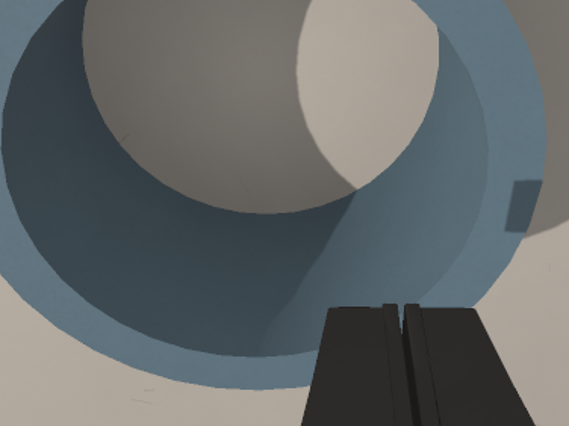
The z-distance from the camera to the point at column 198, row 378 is 13.9 centimeters.
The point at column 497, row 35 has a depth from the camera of 9.9 centimeters.
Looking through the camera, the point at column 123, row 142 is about 16.5 centimeters away.
